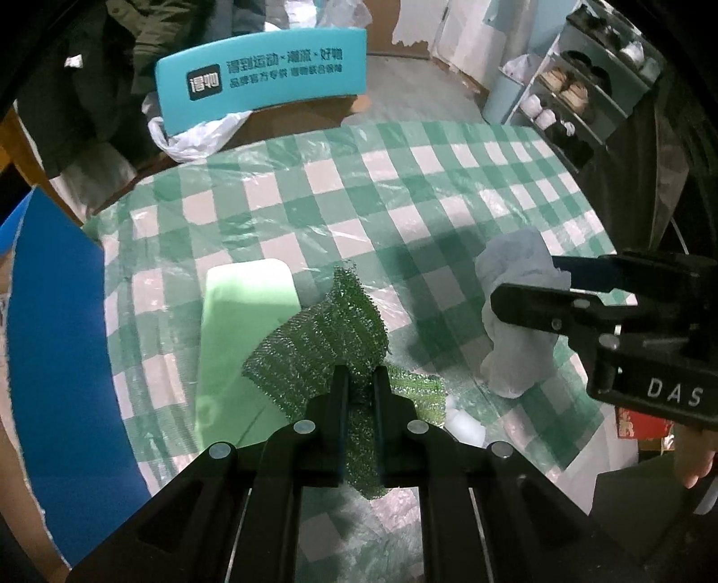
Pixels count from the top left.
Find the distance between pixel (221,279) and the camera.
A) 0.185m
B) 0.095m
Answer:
A)
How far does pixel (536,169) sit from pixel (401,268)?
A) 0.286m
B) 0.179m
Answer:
A)
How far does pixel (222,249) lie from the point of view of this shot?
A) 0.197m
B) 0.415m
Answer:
A)
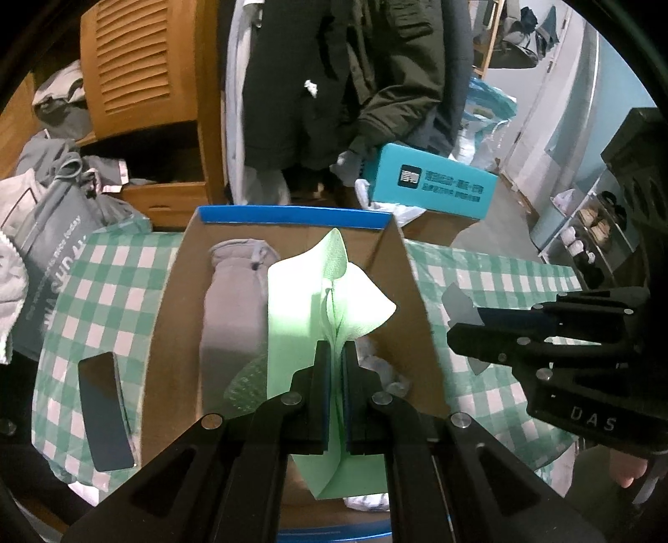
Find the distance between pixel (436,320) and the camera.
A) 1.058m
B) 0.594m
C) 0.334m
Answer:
C)
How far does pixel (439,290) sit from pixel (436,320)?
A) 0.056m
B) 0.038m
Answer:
A)
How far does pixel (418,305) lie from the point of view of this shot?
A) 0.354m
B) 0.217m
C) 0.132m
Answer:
B)
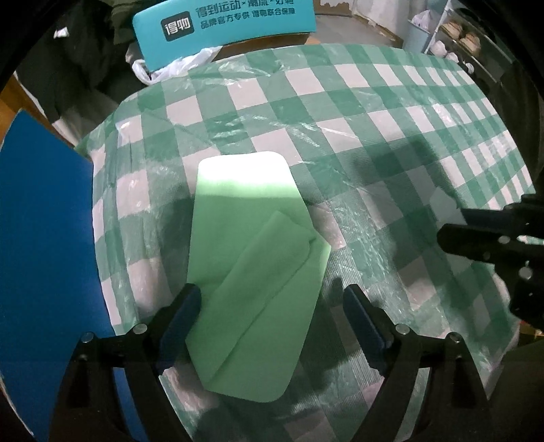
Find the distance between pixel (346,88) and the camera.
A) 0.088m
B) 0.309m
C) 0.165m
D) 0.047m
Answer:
C)
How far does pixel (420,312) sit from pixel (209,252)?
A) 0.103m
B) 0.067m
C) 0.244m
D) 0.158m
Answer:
D)
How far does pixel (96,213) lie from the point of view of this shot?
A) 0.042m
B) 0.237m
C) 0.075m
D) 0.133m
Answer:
D)
